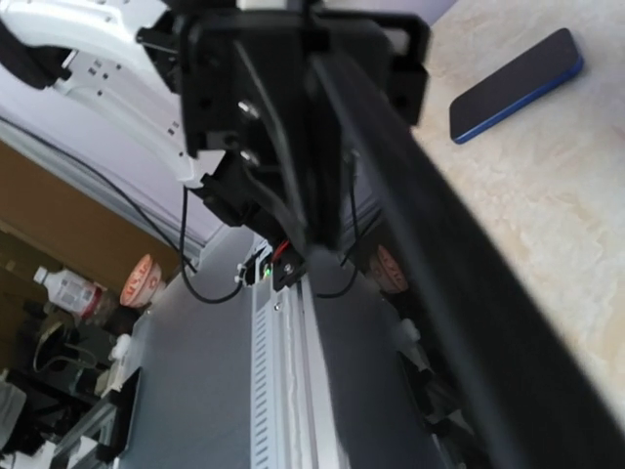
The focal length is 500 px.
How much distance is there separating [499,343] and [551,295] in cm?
30.4

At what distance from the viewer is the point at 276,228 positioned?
0.629 m

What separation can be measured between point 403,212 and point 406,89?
0.494 feet

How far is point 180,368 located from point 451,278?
71.5cm

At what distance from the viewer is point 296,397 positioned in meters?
0.457

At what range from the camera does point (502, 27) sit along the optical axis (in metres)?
0.526

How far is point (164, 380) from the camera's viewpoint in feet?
2.404

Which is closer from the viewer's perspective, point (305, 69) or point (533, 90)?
point (305, 69)

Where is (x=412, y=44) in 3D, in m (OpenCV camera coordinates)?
(0.043, -0.077, 0.193)

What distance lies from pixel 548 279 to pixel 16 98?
80.4 cm

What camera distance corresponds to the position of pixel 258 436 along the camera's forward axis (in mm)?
469

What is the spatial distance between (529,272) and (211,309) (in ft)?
1.670

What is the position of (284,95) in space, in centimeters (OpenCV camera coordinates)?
(-0.7, -4.4, 15.5)

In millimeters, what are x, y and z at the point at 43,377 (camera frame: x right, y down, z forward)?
(-2042, 1104, 3500)

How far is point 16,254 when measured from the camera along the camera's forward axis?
4.962 metres

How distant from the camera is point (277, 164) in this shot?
0.184 m

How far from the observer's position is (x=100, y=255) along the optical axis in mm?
1690

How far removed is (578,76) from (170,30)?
0.335 m

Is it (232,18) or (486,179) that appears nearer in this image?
(232,18)

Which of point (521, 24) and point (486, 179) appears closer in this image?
point (486, 179)

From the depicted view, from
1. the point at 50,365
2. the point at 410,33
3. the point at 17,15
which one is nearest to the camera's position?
the point at 410,33

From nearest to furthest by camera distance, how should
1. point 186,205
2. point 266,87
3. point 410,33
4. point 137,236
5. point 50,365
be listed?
point 266,87, point 410,33, point 186,205, point 137,236, point 50,365

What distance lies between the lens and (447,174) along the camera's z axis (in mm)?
467
